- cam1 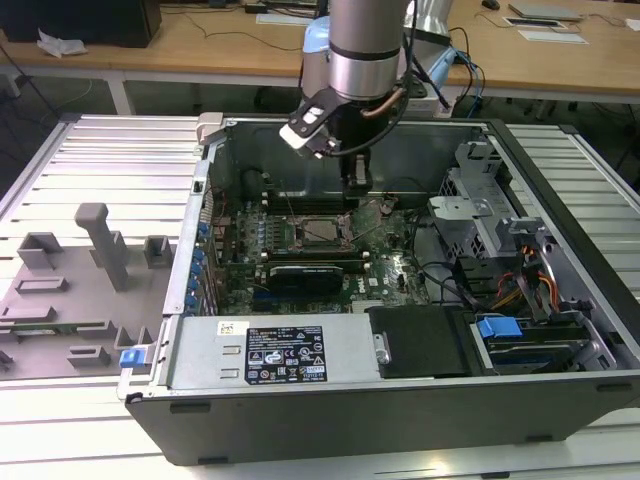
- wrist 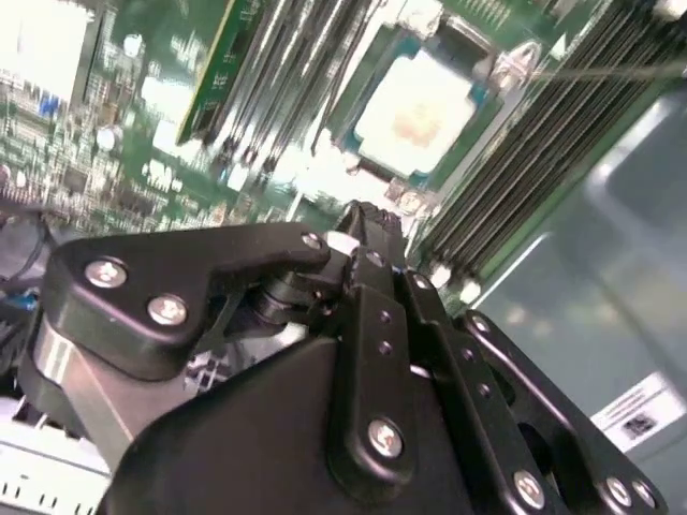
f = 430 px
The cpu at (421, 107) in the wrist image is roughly four centimetres across.
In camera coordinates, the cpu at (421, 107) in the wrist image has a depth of nineteen centimetres.
